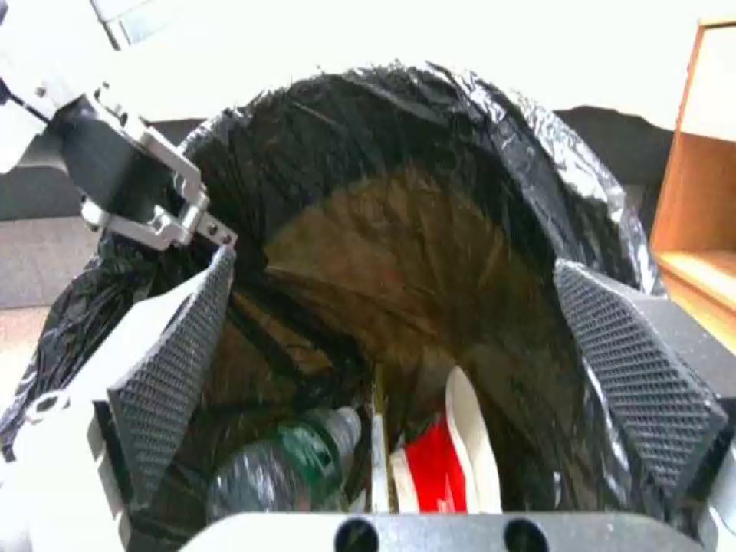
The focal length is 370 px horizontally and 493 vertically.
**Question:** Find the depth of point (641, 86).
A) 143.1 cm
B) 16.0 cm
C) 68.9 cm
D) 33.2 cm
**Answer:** C)

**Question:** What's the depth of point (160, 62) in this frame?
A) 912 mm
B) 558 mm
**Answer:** B)

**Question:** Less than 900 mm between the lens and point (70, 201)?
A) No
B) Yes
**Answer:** B)

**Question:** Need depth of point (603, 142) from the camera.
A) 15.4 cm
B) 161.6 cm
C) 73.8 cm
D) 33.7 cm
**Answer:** C)

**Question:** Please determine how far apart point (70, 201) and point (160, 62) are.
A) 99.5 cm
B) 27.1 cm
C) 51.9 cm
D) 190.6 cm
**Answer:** B)

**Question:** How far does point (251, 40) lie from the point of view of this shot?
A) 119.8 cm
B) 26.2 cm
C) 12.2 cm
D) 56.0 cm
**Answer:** D)

